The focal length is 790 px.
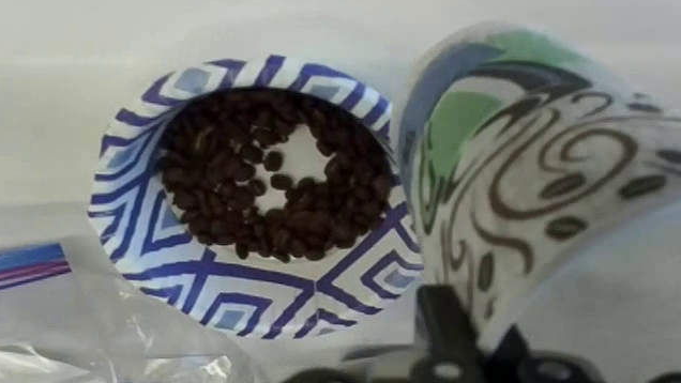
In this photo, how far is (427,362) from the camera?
130 mm

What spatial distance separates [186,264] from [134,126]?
0.289ft

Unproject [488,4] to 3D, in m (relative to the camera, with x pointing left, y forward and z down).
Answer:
(-0.058, 0.318, -0.073)

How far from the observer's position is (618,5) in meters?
0.32

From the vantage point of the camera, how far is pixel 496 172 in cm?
16.2

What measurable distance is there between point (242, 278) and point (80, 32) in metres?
0.14

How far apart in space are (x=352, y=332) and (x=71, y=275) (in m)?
0.15

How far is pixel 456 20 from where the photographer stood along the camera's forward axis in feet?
1.06

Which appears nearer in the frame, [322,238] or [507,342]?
[507,342]

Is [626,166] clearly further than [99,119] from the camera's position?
No

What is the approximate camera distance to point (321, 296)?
1.241ft

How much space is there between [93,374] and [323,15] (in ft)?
0.78

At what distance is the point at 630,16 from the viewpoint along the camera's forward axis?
1.051 feet

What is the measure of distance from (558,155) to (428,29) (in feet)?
0.59

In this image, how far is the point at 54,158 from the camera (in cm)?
36.3

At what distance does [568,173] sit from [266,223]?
24.3 cm

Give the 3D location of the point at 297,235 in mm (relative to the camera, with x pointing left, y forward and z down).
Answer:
(21, 378, 22)

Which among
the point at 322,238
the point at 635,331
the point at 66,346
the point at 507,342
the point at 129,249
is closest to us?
the point at 507,342

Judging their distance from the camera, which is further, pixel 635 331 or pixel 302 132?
pixel 302 132

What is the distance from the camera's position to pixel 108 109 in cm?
34.7

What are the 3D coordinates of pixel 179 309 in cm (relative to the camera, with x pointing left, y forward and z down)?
(8.2, 39.3, 6.0)

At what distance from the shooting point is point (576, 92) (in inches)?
6.92

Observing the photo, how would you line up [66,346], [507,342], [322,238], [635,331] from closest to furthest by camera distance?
[507,342], [635,331], [322,238], [66,346]
